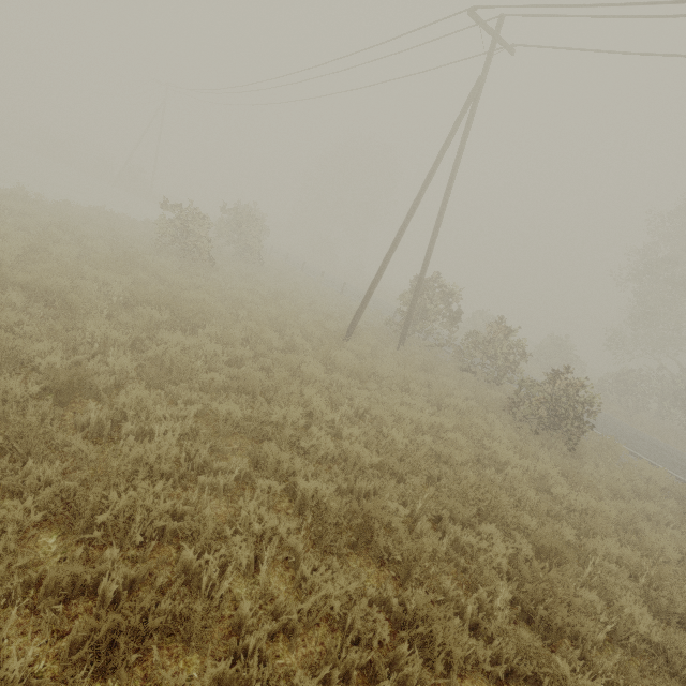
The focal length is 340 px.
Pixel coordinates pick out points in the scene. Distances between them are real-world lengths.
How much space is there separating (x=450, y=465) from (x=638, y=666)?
3.59 m

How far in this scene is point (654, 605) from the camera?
534cm

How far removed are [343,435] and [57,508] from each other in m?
4.04

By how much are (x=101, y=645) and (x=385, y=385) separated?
8.43 metres

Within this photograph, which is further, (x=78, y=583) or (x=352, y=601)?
(x=352, y=601)

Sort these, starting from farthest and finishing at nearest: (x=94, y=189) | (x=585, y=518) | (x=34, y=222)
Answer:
1. (x=94, y=189)
2. (x=34, y=222)
3. (x=585, y=518)

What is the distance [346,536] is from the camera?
4027 millimetres

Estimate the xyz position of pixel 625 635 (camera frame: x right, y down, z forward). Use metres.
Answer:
(3.79, 3.92, 4.61)

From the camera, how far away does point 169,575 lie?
319 cm

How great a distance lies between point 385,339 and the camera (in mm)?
14930

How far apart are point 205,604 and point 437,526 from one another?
11.3ft

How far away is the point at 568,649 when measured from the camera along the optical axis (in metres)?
4.29

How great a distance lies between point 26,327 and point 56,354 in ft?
2.95

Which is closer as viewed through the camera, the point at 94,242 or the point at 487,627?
the point at 487,627

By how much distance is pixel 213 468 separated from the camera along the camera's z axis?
4.64 meters

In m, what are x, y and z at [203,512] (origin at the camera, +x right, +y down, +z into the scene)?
(-1.55, 1.89, 3.81)

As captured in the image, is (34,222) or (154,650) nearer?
(154,650)

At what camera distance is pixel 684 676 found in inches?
168

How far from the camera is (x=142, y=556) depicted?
3.31 metres

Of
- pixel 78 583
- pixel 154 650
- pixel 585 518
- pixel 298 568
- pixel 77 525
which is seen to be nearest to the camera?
pixel 154 650

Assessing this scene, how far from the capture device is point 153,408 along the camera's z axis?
4.95 m

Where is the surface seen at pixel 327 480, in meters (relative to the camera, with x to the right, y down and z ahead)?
(-0.23, 2.08, 5.18)

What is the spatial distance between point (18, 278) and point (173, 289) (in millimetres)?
3440
